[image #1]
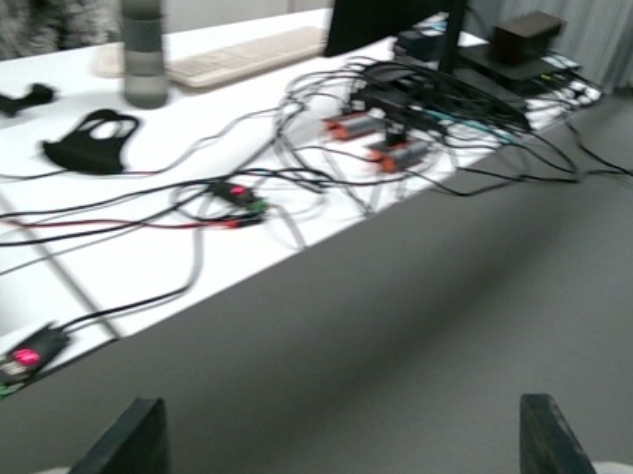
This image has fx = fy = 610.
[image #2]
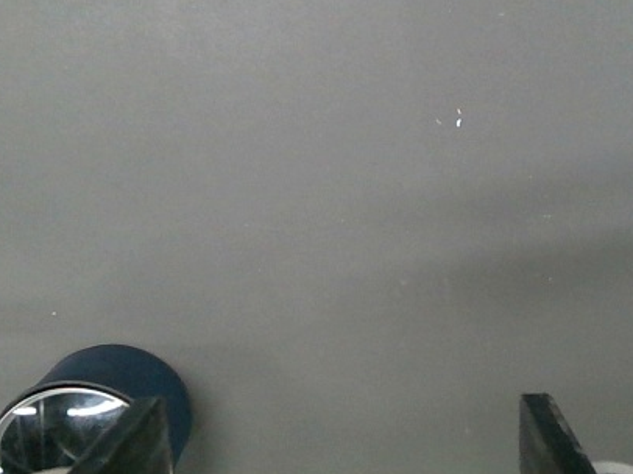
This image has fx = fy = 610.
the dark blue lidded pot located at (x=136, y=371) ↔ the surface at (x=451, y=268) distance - 32.8 centimeters
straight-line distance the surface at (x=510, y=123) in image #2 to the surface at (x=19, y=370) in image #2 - 56.1 centimeters
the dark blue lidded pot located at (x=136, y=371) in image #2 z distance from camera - 62.7 centimeters
